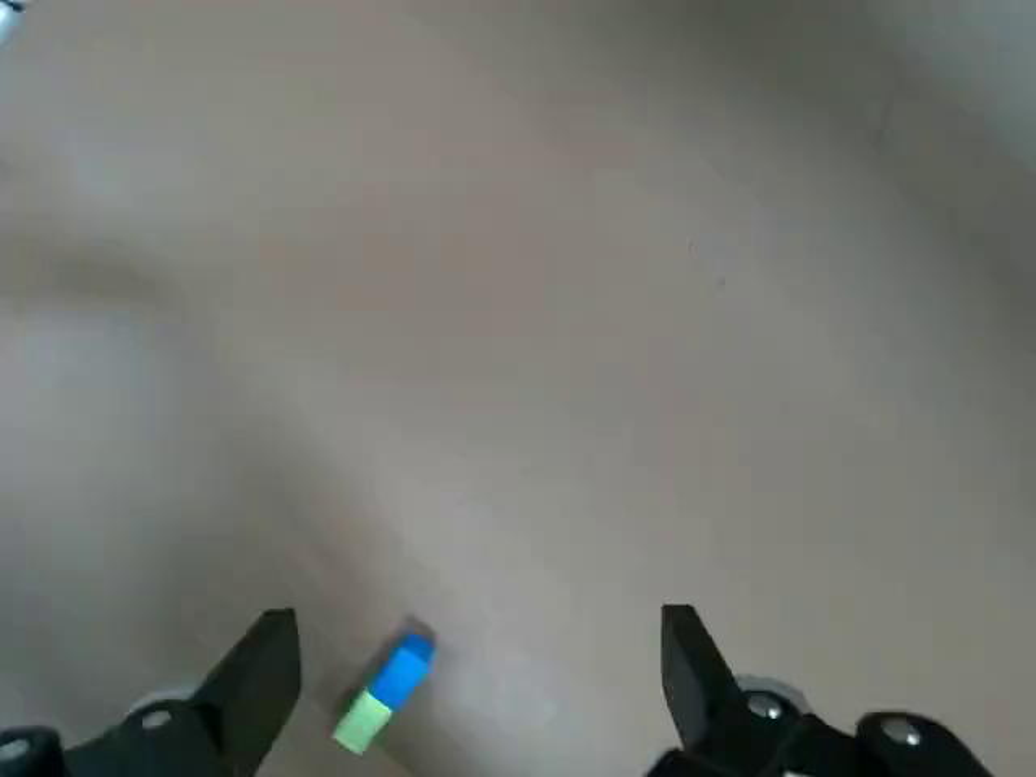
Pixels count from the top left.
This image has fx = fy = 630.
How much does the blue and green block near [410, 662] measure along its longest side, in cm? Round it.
8 cm
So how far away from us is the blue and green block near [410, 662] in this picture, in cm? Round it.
37 cm
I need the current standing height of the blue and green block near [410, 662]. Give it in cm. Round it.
3 cm
